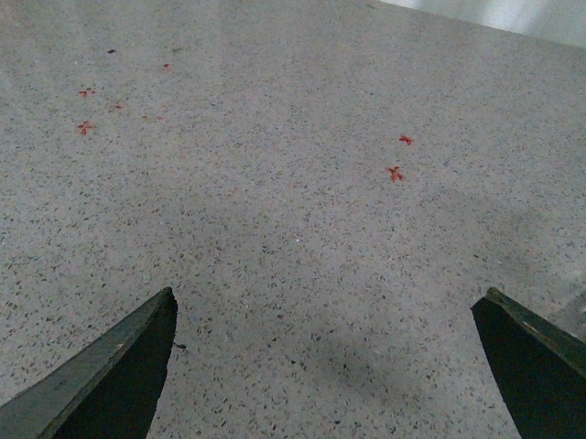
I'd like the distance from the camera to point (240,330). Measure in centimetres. 20.2 centimetres, roughly.
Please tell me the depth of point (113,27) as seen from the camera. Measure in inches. Around 16.4 inches.
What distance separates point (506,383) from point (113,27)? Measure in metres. Approximately 0.494 metres.
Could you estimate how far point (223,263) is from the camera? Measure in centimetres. That's 22.8 centimetres.
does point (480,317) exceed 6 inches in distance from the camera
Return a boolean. false
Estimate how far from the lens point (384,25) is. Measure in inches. Close to 19.0 inches.
